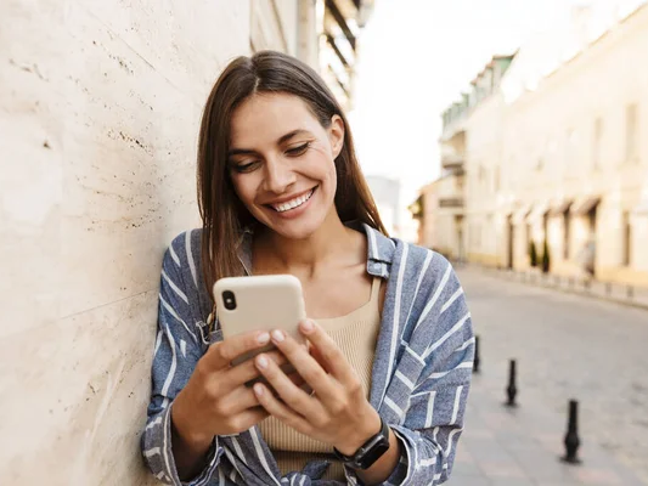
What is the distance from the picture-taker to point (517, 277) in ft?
90.4

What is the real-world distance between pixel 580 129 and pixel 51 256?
26184 mm

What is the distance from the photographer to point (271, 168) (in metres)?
1.55

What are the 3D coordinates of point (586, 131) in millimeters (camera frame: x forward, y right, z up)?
(24016, 10191, 4316)

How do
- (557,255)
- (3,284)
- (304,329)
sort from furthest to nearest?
(557,255) > (304,329) > (3,284)

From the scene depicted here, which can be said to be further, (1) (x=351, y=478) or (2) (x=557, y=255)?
(2) (x=557, y=255)

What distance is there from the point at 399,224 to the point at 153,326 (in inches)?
2721

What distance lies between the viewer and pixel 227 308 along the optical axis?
1.26 meters

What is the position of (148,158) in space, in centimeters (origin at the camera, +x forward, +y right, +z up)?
(166, -47, 22)

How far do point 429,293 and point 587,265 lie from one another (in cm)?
2383

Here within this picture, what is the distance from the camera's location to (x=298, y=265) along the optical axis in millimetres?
1893

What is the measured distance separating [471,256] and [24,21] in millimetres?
42502

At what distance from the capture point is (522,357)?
946cm

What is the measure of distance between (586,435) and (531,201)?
26282 millimetres

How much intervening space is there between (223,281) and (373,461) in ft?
1.82

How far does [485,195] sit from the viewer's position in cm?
3877

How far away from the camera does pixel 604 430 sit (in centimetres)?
591

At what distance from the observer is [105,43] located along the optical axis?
132 centimetres

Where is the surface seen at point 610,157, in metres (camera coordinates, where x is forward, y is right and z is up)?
(22.11, 10.25, 3.06)

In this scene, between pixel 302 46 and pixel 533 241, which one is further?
pixel 533 241

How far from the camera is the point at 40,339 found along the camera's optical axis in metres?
1.04

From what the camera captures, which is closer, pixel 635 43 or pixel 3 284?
pixel 3 284

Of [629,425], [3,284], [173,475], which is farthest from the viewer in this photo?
[629,425]
